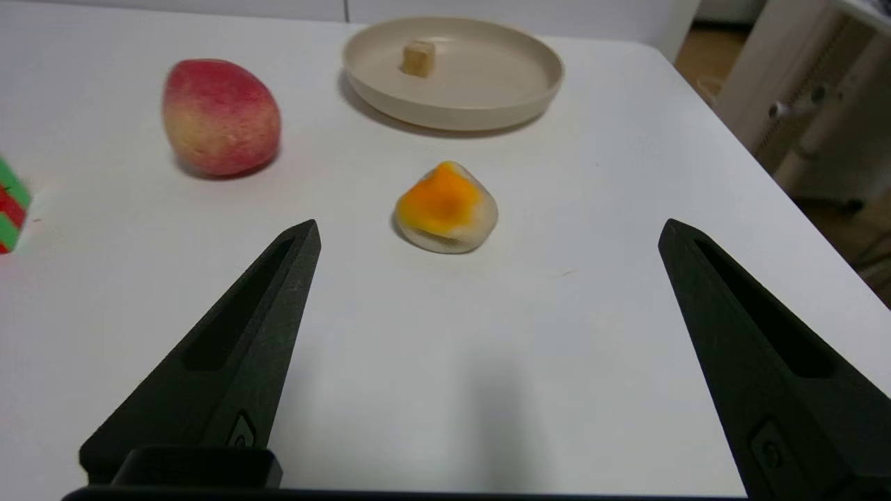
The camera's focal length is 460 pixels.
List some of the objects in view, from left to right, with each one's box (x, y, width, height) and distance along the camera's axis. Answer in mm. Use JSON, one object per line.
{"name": "red and green block", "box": [0, 158, 31, 96], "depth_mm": 274}
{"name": "beige round plate", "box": [343, 17, 221, 114], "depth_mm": 475}
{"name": "orange and white stone", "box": [395, 161, 103, 92], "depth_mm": 276}
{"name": "small tan cube", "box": [402, 40, 33, 38], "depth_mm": 447}

